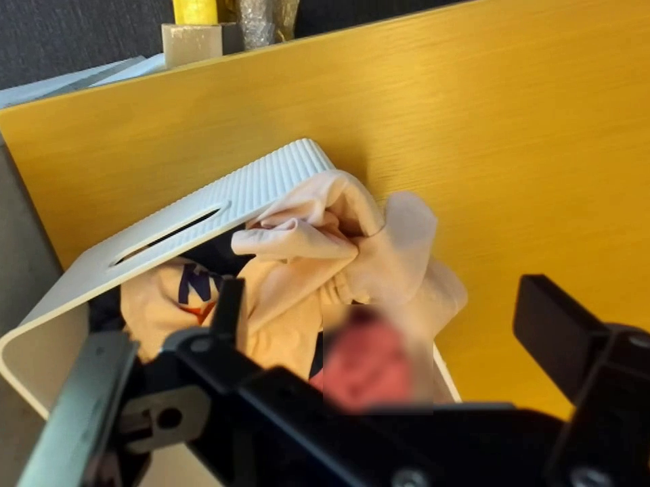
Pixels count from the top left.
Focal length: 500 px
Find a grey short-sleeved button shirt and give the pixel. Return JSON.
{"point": null}

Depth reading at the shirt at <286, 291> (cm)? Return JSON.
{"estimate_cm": 36.5}

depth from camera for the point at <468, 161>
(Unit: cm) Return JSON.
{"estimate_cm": 50.2}

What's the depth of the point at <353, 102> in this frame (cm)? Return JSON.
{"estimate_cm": 46.7}

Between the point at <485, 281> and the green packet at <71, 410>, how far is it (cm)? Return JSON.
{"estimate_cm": null}

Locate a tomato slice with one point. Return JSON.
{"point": null}

